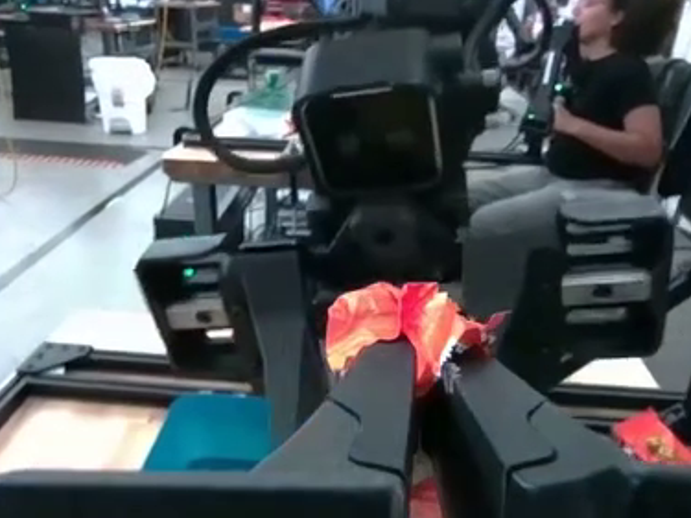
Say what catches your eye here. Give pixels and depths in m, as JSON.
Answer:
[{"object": "person", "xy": [603, 100], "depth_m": 1.857}]

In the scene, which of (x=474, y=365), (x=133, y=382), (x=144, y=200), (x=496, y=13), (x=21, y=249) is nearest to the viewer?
(x=474, y=365)

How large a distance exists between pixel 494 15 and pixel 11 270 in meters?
3.166

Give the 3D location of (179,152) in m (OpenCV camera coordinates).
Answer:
(-0.466, -0.301, 1.696)

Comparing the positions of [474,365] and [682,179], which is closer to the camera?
[474,365]

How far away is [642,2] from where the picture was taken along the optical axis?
1.754m

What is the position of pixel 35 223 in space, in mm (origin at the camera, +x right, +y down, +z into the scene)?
(-1765, -200, 3457)

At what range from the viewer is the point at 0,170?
168.17 inches

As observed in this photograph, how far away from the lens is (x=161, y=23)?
5298 mm

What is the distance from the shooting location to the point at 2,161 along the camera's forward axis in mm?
4447

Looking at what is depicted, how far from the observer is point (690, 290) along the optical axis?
545 mm

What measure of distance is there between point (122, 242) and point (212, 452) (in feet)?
9.561

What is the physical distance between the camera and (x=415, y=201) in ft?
0.698

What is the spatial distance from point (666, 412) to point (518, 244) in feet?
1.828

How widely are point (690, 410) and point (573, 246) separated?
20.70 inches

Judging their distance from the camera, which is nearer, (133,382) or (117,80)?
(133,382)

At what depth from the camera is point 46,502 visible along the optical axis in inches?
1.38

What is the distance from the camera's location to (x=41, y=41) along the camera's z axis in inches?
199.79
